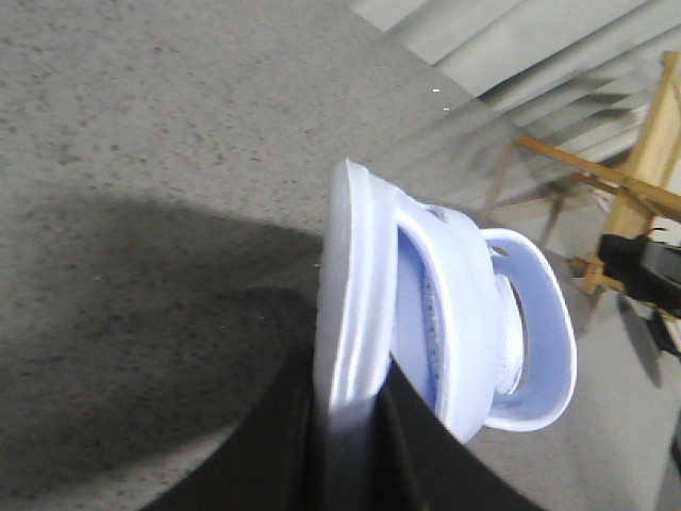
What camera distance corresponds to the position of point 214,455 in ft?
0.23

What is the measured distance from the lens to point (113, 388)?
0.655 ft

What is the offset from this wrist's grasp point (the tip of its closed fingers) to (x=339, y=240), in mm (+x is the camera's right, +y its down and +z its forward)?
(0, -32, 5)

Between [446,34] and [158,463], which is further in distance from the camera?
[446,34]

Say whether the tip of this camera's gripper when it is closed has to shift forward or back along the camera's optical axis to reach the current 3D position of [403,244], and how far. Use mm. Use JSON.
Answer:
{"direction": "forward", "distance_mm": 45}

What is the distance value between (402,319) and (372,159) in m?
0.31

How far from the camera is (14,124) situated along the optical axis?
8.20 inches

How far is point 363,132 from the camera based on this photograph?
0.46 metres

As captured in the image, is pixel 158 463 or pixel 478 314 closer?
pixel 478 314

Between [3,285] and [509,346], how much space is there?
0.21 metres

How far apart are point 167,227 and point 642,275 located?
0.40 metres

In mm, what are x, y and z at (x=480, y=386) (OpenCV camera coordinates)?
(43, 47, 163)

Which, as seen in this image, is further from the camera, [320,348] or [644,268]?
[644,268]

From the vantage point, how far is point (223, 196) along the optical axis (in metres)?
0.29

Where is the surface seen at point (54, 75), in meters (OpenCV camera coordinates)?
(-0.125, -0.070, 0.231)

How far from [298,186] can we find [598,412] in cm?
57.9

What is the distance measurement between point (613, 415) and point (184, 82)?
74.4 cm

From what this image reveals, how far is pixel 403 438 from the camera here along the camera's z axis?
77 mm

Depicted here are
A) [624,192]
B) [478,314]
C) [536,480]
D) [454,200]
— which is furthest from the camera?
[624,192]

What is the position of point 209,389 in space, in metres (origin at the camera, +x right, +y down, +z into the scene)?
(-0.058, 0.068, 0.233)

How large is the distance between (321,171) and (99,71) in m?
0.16

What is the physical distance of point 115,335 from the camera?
208mm

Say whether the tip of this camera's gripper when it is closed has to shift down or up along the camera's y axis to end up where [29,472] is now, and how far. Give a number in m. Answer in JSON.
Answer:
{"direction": "down", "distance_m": 0.042}

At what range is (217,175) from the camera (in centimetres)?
28.9

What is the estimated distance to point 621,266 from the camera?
451 mm

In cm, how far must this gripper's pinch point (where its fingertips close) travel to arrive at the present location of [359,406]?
1.6

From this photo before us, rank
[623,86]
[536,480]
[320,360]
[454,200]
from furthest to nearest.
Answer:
[623,86] → [454,200] → [536,480] → [320,360]
